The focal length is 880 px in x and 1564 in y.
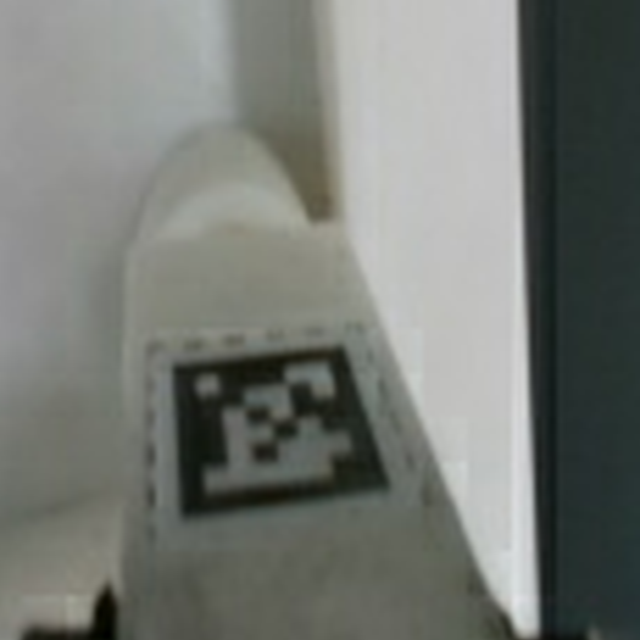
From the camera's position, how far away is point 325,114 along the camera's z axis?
0.14m

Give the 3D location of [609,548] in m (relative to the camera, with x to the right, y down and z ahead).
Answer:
(0.057, 0.025, 0.180)

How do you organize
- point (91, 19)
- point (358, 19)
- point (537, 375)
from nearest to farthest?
point (358, 19)
point (91, 19)
point (537, 375)

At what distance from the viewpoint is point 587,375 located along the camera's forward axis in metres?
0.17

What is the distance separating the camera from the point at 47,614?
0.14m

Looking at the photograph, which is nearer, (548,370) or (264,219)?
(264,219)

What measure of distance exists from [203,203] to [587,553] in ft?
0.31

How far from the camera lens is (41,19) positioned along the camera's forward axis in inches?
5.77

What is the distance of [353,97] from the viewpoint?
13.0cm

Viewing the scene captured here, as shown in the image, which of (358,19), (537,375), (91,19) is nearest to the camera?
(358,19)

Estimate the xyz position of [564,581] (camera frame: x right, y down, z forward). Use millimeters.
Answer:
(48, 29, 180)

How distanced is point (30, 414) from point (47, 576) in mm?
19

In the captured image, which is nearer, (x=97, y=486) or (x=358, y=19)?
(x=358, y=19)

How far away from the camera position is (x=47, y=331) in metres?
0.16

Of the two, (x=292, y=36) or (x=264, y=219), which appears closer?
(x=264, y=219)

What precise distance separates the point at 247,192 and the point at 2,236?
0.05 metres

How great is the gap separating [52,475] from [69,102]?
0.130 feet

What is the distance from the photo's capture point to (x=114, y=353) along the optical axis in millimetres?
158

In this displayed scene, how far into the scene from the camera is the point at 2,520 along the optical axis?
0.528 ft

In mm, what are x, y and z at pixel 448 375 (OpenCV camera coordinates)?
(20, 5, 140)

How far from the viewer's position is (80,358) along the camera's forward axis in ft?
0.52

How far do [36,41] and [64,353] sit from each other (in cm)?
3.2

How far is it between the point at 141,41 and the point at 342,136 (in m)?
0.04
